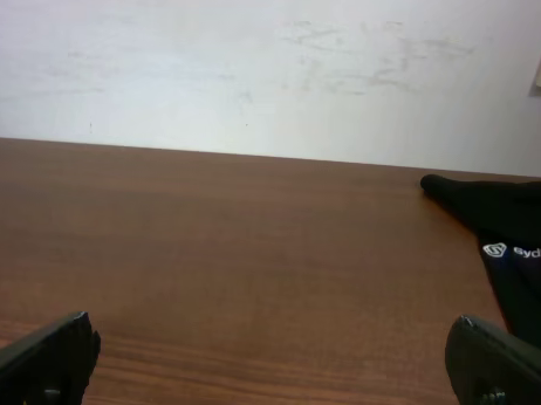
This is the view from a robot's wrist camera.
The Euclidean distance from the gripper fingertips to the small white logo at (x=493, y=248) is 40.0 cm.
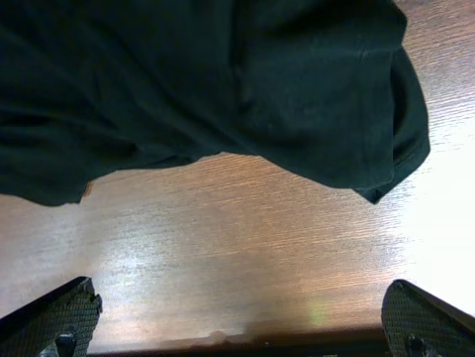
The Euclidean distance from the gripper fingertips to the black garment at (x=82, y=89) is 25.4 cm.
